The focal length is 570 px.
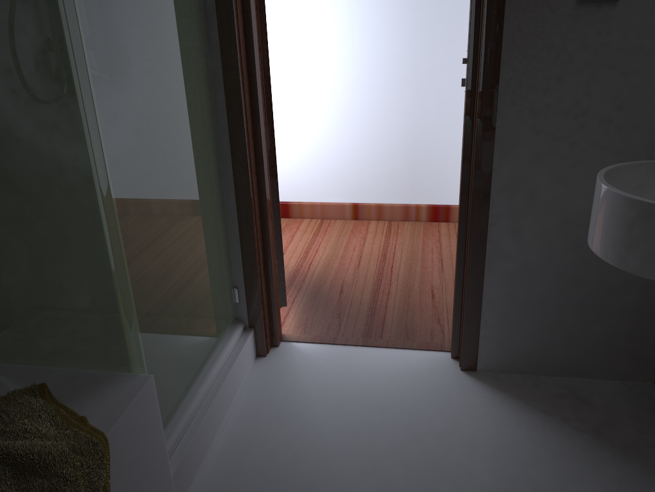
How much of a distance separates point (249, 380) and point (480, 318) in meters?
0.87

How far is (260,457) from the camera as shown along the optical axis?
174 cm

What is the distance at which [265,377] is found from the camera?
2.12 metres

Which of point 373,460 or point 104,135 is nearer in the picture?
point 104,135

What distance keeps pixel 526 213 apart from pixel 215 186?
1029 mm

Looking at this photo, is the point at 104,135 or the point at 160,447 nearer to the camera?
the point at 104,135

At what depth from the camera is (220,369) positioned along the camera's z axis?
194 cm

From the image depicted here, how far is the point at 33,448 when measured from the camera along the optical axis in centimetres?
108

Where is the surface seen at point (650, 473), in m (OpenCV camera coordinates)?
(0.93, 0.65, 1.62)

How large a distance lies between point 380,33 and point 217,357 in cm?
212

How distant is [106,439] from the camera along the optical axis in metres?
1.18

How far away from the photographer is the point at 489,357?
207 cm

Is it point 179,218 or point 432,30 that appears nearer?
point 179,218

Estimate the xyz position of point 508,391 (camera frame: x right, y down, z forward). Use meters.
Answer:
(0.64, 0.51, 1.99)

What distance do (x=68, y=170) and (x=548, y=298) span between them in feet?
5.05

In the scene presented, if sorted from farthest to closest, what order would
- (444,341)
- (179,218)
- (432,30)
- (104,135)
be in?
(432,30)
(444,341)
(179,218)
(104,135)

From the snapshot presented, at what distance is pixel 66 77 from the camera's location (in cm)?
114

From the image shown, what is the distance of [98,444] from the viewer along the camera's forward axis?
3.73ft

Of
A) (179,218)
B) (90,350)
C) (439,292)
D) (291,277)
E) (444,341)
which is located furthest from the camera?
(291,277)

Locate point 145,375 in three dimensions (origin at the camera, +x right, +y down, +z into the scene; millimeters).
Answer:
(-444, 315, 1385)

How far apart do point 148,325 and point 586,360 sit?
1.50 m

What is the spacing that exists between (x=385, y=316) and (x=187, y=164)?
3.87ft

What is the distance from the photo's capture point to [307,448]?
177cm
